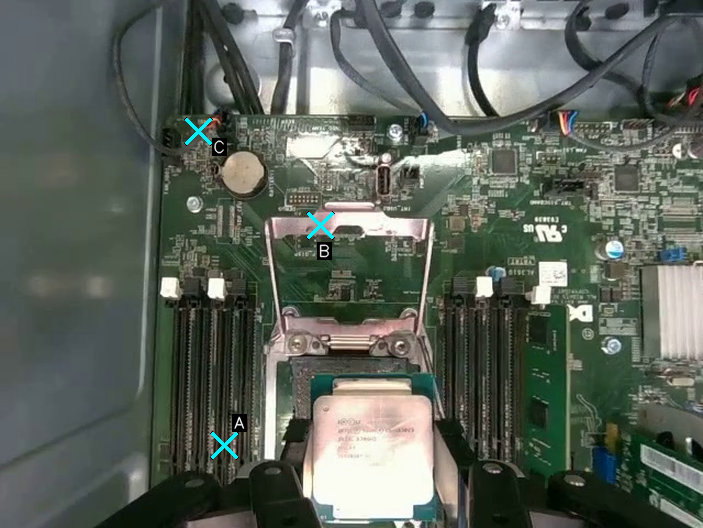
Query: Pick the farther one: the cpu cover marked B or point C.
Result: That's point C.
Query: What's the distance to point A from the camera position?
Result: 197 millimetres from the camera.
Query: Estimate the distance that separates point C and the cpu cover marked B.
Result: ~94 millimetres
